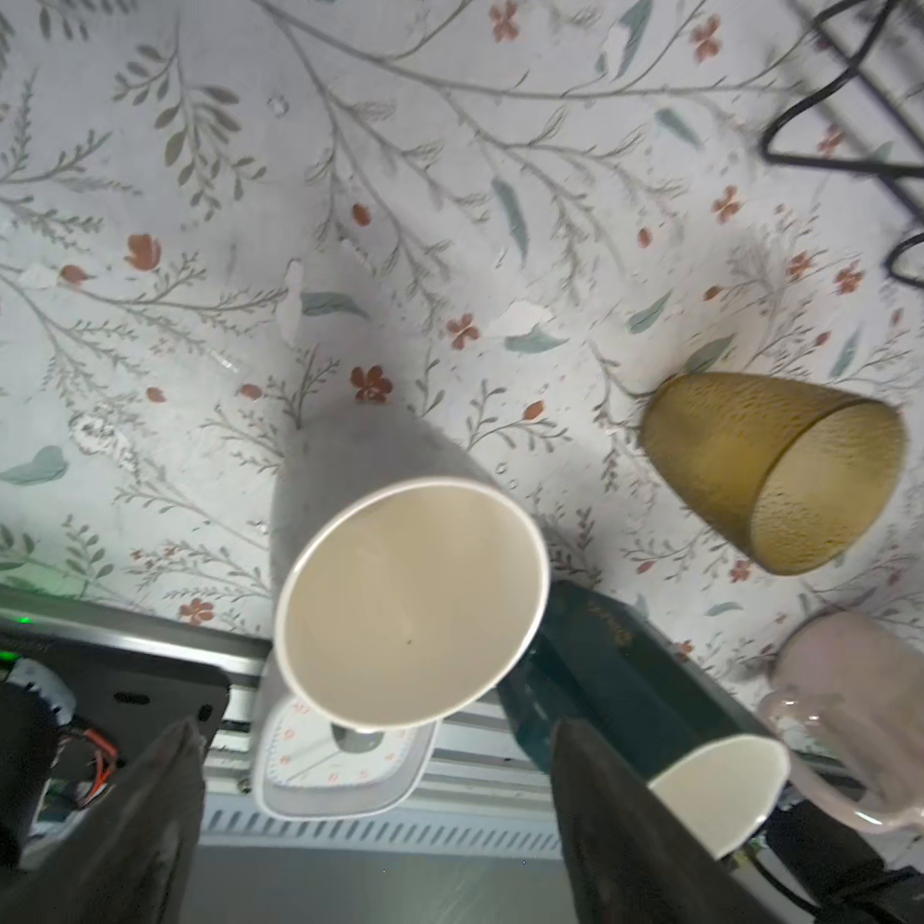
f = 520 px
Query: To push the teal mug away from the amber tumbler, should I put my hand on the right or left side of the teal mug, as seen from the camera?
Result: Right.
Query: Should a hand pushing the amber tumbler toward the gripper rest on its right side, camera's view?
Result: Yes.
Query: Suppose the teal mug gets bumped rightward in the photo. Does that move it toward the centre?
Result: No.
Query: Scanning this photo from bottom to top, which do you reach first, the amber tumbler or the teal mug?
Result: The teal mug.
